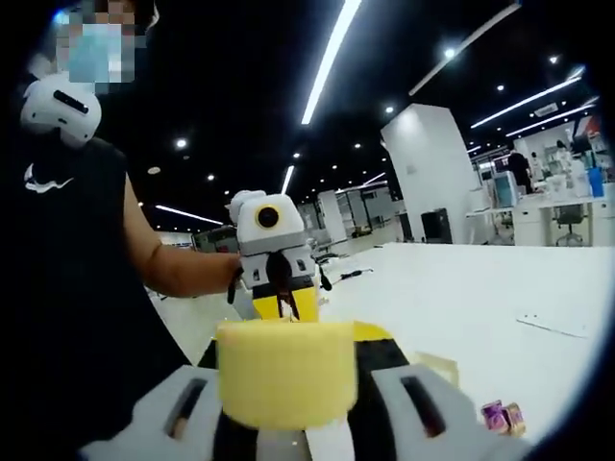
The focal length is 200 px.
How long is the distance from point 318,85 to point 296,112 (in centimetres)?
98.8

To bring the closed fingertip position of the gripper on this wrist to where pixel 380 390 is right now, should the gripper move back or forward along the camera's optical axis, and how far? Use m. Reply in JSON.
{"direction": "back", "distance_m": 0.083}

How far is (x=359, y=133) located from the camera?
11.631 ft

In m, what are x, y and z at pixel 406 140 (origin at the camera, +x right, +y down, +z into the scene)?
(1.676, -1.502, 2.737)

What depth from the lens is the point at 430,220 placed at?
8.129 feet

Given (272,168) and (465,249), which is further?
(272,168)

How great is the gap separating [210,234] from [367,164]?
5.33m

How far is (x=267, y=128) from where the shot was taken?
2.87m

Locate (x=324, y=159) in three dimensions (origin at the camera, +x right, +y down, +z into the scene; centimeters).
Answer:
(48.4, -172.0, 453.2)

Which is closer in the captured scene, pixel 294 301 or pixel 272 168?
pixel 294 301

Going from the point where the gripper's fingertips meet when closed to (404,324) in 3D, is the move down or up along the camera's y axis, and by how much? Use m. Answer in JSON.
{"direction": "down", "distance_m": 0.237}

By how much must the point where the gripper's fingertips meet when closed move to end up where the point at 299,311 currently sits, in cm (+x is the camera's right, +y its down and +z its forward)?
(-1.5, 0.7, 2.5)

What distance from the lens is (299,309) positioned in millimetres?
155

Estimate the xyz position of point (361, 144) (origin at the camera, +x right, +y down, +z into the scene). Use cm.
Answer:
(128.0, -195.4, 404.1)

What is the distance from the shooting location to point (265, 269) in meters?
0.21

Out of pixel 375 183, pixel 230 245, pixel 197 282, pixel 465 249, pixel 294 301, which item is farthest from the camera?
pixel 230 245

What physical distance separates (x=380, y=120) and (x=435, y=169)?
4.801ft

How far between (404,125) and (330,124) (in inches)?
49.68

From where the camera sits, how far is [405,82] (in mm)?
2023

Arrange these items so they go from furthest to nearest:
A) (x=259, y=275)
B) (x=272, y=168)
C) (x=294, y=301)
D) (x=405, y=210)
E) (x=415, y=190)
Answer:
(x=272, y=168)
(x=405, y=210)
(x=415, y=190)
(x=259, y=275)
(x=294, y=301)

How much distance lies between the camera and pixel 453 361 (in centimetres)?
26.8

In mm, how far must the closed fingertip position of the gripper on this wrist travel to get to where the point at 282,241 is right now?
121

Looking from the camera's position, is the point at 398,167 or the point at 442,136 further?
the point at 398,167

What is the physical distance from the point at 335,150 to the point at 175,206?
14.423 feet

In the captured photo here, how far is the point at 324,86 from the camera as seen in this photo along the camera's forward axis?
175.4 cm

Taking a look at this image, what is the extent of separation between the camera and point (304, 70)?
1.78m

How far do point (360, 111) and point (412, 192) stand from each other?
1599 millimetres
